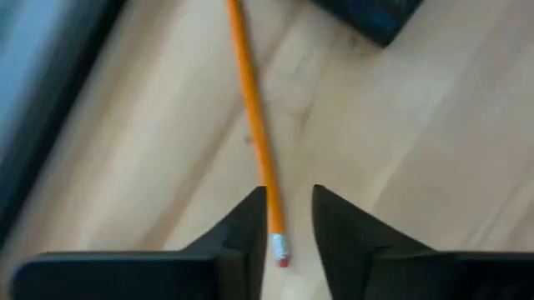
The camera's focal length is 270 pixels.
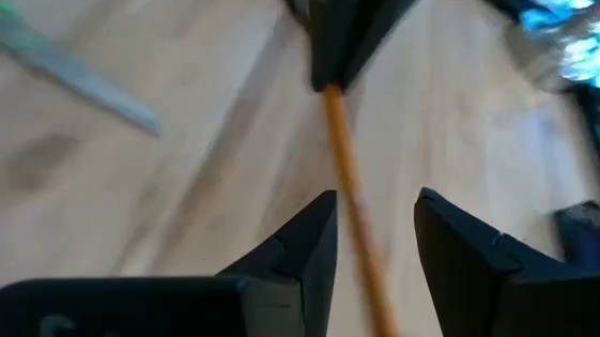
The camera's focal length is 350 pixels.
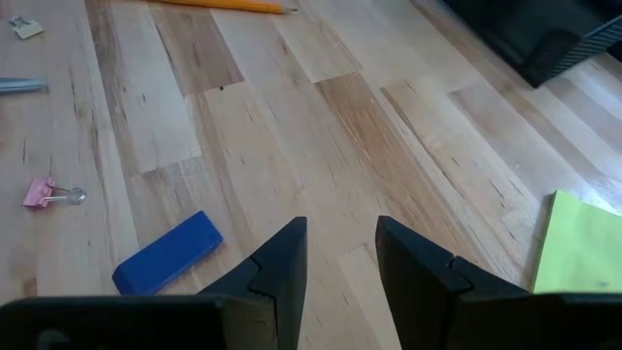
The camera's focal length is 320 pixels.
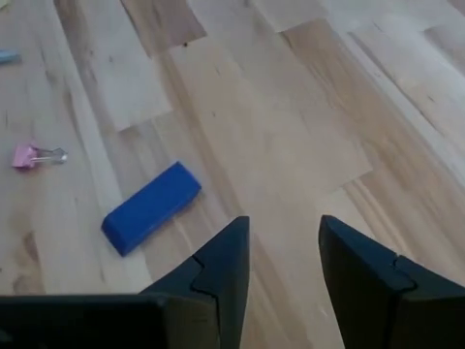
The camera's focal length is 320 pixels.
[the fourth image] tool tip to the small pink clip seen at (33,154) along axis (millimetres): 65
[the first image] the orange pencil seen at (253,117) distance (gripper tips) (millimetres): 60
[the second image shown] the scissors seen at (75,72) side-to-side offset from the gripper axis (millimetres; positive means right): -159
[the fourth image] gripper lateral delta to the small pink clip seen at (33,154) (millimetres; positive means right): -132
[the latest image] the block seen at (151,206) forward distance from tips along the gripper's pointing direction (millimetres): 42
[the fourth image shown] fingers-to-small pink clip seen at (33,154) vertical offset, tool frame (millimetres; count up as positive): 7
